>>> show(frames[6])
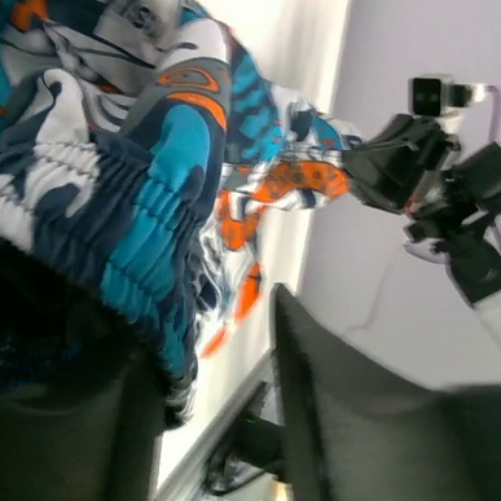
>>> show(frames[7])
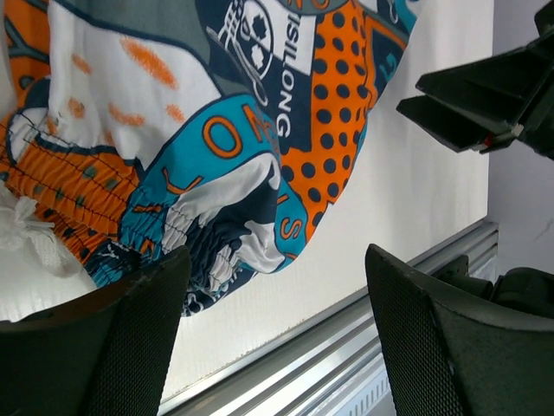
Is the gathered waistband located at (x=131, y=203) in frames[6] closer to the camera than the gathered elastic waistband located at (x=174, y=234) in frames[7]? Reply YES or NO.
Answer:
YES
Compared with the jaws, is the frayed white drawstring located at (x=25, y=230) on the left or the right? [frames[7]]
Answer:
left
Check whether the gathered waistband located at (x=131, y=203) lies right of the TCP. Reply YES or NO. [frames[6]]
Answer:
NO
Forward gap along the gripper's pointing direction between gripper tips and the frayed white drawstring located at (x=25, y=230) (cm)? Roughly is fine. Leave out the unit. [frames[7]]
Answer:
1
